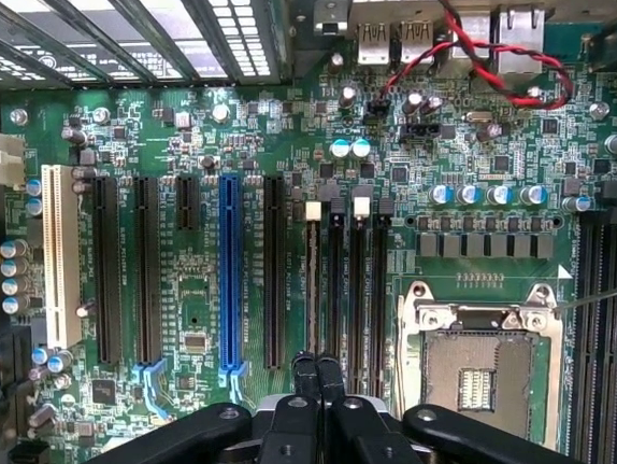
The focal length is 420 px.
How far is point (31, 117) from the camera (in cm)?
20.6
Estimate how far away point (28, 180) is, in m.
0.208
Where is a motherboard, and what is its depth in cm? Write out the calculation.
Location: (215, 233)
Opposite edges: (13, 259), (578, 237)
Size in pixels = sqrt((578 - 13)^2 + (259 - 237)^2) = 565 px
Actual size: about 26.9 cm
Depth = focal length * actual size / size in pixels = 420 * 26.9 / 565 = 20.0 cm
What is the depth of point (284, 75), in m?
0.188
